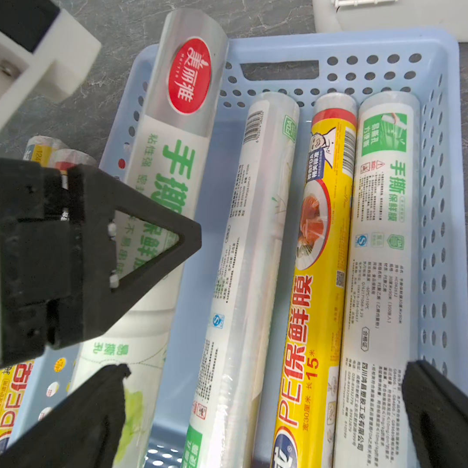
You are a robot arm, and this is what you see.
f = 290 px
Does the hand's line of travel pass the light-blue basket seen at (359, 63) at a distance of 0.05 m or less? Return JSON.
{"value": false}
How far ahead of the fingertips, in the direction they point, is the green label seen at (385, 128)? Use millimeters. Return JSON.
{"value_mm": 171}
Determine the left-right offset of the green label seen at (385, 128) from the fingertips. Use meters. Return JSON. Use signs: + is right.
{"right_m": 0.094}
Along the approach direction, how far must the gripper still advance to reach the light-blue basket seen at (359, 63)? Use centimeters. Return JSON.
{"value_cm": 19.5}
